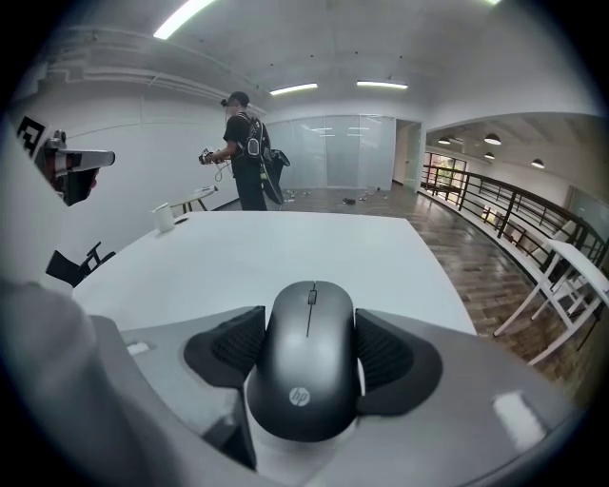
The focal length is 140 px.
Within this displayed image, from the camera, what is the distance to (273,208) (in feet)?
9.137

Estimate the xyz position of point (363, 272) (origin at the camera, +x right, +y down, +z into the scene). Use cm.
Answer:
(6.9, 4.1, 18.4)

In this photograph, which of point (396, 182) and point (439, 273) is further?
point (396, 182)

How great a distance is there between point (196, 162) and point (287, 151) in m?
2.624

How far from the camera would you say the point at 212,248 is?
0.795 ft

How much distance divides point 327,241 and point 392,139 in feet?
15.498

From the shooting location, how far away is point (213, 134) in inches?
91.67

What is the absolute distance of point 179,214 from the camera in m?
2.038

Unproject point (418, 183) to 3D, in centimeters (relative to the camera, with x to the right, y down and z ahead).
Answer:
(321.6, -177.4, 362.0)

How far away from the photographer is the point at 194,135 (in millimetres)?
1925

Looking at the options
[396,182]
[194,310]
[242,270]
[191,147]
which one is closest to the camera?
[194,310]

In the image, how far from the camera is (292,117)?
3.395 metres

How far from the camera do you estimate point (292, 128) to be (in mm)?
3574

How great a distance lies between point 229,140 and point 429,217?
116.93 inches

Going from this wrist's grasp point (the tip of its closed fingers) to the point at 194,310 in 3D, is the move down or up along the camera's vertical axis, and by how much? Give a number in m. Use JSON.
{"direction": "down", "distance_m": 0.029}

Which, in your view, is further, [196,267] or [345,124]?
[345,124]

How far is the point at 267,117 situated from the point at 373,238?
5.123 m

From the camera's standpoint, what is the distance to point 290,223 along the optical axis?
0.319m

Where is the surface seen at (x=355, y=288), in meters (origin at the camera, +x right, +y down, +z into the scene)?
(0.052, 0.056, 0.163)

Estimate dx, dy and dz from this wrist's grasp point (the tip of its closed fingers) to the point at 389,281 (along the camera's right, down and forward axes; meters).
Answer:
(0.106, -0.003, 0.061)

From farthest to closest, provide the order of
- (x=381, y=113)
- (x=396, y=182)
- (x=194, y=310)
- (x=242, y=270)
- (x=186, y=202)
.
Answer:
1. (x=396, y=182)
2. (x=381, y=113)
3. (x=186, y=202)
4. (x=242, y=270)
5. (x=194, y=310)

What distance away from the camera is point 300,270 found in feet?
0.632

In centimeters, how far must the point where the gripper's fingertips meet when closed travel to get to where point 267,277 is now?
9.2

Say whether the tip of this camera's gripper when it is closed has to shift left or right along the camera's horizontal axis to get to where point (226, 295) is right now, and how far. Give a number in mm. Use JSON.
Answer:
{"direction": "left", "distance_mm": 97}

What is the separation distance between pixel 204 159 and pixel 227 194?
2484mm

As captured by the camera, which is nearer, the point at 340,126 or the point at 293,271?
the point at 293,271

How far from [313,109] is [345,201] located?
9.632 ft
